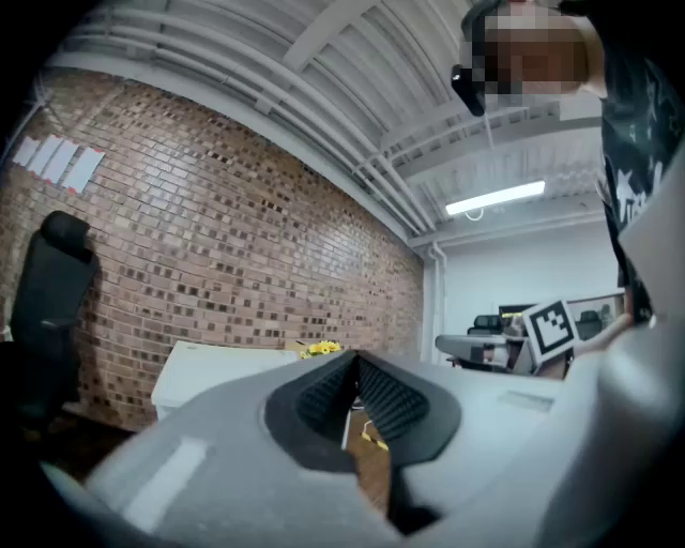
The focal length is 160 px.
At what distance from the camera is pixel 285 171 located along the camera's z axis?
3.768 feet

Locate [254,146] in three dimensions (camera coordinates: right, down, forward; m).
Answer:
(-0.731, -0.965, 0.953)

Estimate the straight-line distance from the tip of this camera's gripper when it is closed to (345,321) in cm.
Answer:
141.7

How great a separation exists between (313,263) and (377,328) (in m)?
1.089

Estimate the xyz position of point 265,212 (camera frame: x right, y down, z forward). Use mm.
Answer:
(-585, -413, 1029)

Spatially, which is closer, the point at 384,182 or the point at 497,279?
the point at 384,182

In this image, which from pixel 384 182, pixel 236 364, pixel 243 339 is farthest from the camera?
pixel 384 182

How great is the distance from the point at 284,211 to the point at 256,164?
0.428 m

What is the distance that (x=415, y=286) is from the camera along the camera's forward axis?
8.891 ft

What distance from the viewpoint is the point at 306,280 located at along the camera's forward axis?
48.18 inches

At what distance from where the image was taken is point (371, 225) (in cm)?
192.4

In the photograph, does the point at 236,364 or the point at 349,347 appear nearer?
the point at 236,364

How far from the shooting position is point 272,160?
106.7cm

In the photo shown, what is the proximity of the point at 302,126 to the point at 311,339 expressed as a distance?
1.743m

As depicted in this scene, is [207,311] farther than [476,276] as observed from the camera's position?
No

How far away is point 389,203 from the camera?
189.1 centimetres

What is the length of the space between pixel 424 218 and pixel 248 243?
219.3 cm

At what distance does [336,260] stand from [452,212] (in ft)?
4.805

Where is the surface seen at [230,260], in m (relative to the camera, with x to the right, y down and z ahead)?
(-0.716, -0.061, 0.848)

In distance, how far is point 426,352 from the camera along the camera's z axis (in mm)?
2593

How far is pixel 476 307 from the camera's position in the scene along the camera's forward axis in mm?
2187

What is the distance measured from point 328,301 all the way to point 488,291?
100.92 inches

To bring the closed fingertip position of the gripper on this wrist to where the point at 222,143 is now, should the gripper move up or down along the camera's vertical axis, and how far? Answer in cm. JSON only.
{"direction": "up", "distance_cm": 95.0}

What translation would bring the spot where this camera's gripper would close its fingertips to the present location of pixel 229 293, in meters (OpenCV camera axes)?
(-0.718, 0.085, 0.717)

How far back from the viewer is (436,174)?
149.9 centimetres

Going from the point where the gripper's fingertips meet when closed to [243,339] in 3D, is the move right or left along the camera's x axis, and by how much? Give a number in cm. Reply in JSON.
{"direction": "left", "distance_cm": 65.8}

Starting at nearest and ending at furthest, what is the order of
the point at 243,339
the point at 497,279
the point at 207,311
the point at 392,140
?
the point at 207,311 < the point at 243,339 < the point at 392,140 < the point at 497,279
